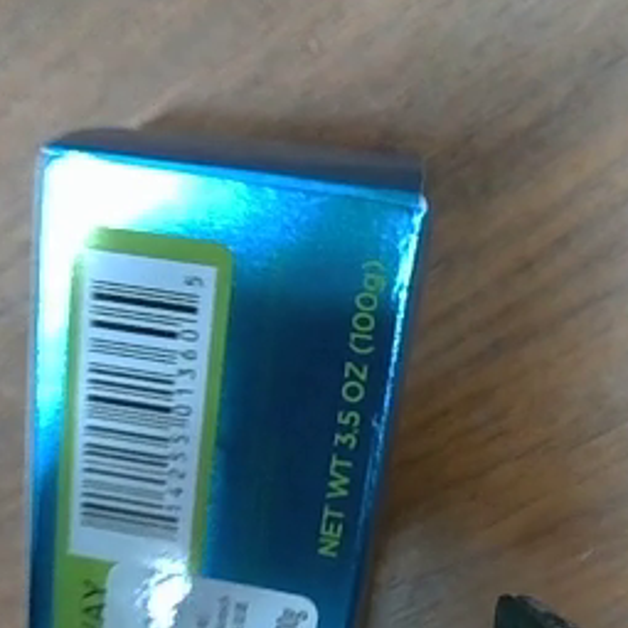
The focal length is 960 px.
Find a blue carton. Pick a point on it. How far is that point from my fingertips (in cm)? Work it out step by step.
Where the fingertips would meet: pixel (228, 612), depth ≈ 14.8 cm
Blue carton: pixel (225, 284), depth ≈ 11.9 cm
Forward = object depth - fingertip depth = 11.9 - 14.8 = -2.9 cm
Right of the fingertips ≈ 0.1 cm
Down from the fingertips ≈ -4.5 cm
Distance = sqrt(forward^2 + right^2 + down^2) = sqrt((-2.9)^2 + 0.1^2 + (-4.5)^2) = 5.4 cm
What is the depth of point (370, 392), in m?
0.121
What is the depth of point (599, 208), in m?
0.145
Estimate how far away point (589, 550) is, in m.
0.165
